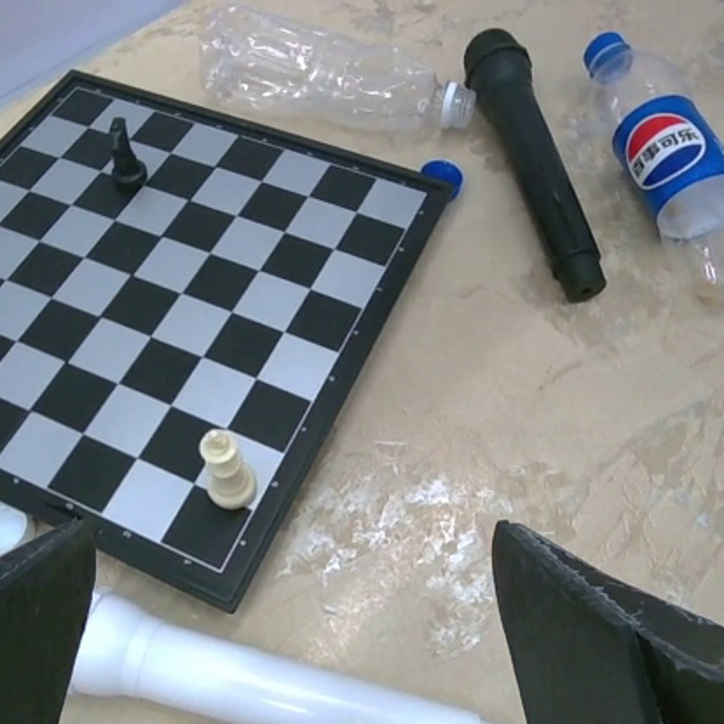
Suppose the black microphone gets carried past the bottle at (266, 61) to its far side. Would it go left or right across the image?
left
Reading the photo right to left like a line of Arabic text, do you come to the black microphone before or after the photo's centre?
before
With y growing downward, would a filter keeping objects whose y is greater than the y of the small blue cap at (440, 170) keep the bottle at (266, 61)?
no
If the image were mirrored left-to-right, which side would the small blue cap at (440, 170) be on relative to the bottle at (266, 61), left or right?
left
